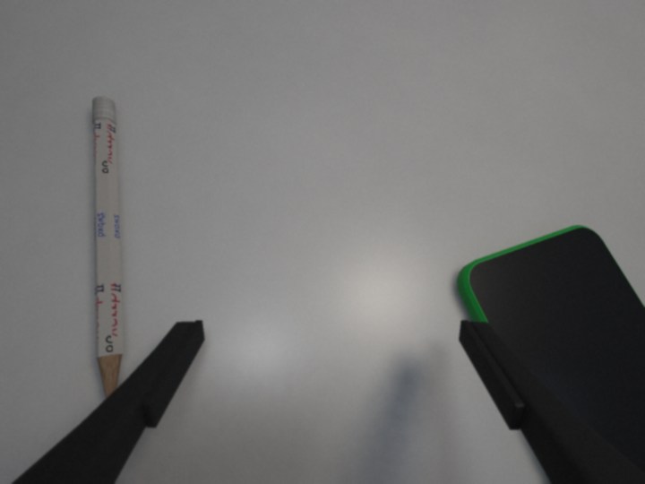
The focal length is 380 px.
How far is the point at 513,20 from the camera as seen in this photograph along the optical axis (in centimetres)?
23.7

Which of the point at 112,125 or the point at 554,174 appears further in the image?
the point at 554,174

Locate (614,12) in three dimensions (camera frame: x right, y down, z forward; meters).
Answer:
(0.197, -0.155, 0.258)

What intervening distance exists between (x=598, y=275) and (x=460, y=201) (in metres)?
0.067

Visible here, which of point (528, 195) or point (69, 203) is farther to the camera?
point (528, 195)

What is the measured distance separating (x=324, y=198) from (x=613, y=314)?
13.2cm

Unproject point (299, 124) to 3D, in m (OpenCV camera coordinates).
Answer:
(-0.011, -0.056, 0.181)

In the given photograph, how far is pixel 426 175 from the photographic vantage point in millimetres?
183

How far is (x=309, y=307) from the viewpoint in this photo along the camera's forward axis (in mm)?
150

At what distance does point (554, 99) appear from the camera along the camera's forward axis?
217 mm

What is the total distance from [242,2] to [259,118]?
76 mm

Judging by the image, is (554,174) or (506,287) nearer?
(506,287)

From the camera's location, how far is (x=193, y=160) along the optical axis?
16.4 centimetres

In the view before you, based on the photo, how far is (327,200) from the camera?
16.9 centimetres

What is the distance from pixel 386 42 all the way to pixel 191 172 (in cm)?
13.1

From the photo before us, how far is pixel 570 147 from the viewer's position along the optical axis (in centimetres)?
20.5

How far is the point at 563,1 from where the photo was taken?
0.253 m
